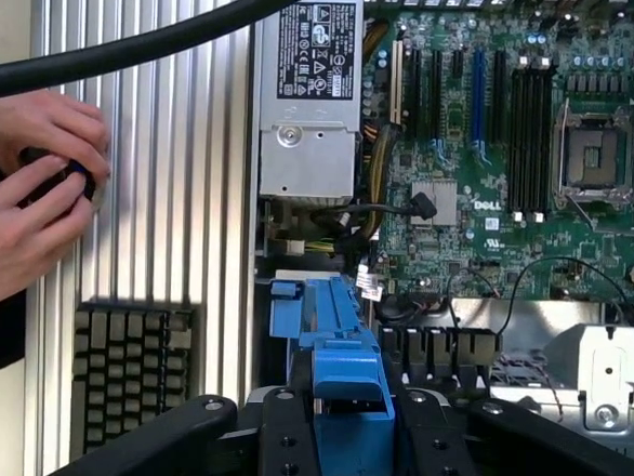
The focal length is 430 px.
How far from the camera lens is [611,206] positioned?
42.7 cm

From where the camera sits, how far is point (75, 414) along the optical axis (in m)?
0.426

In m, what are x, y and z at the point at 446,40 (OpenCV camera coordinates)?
(0.130, -0.198, 0.430)

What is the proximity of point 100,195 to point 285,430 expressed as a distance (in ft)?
1.424

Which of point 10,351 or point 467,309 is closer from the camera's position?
point 467,309

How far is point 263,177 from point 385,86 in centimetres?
20.9

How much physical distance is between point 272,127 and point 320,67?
5.1 centimetres

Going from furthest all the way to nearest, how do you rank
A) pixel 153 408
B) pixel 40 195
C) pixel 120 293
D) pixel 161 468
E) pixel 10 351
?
pixel 10 351 > pixel 120 293 > pixel 153 408 > pixel 40 195 > pixel 161 468

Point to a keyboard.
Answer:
(131, 377)

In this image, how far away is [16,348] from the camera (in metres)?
0.518

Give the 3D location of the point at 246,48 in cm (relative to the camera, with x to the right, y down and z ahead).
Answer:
(-7.6, -20.3, 45.6)

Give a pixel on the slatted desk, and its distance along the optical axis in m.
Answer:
(180, 176), 0.457 m

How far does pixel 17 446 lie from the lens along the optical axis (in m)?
0.525

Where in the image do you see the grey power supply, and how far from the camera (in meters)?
(308, 90), 0.284 meters

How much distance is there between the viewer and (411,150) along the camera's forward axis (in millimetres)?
431

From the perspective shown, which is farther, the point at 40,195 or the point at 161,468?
the point at 40,195

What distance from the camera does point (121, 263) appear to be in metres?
0.460

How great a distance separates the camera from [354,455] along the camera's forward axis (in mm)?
106

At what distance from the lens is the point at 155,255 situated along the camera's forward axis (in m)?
0.459

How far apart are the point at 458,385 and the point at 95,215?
403mm
